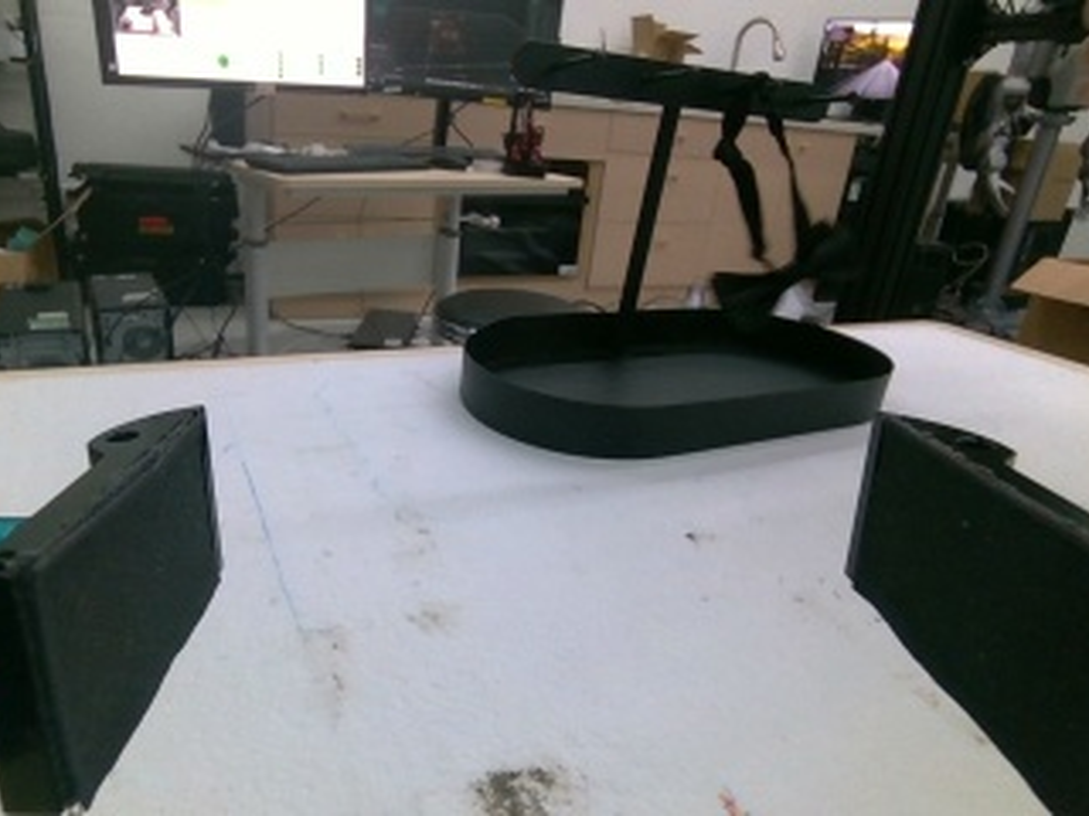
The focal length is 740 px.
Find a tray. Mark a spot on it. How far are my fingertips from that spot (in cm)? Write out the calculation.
Where the fingertips would meet: pixel (522, 457), depth: about 11.4 cm
Tray: pixel (641, 382), depth: about 49.2 cm
Ahead = object depth - fingertip depth = 49.2 - 11.4 = 37.8 cm
Right of the fingertips: about 11.1 cm
Down from the fingertips: about -2.5 cm
Total distance = sqrt(ahead^2 + right^2 + down^2) = sqrt(37.8^2 + 11.1^2 + (-2.5)^2) = 39.5 cm
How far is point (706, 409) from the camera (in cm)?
38.7
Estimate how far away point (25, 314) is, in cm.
145.8
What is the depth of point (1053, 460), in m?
0.42
